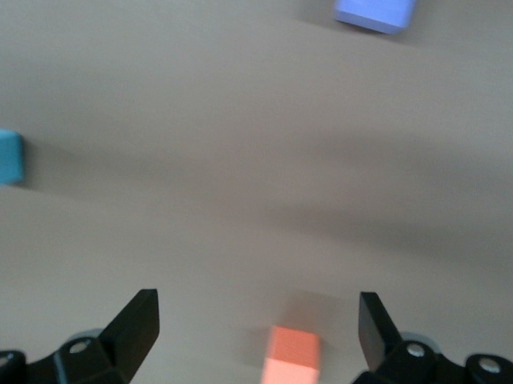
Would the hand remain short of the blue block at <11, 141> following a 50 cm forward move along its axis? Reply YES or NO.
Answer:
NO.
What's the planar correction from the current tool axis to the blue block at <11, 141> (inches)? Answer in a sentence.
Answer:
Move the gripper 12.5 in to the left and 2.8 in up.
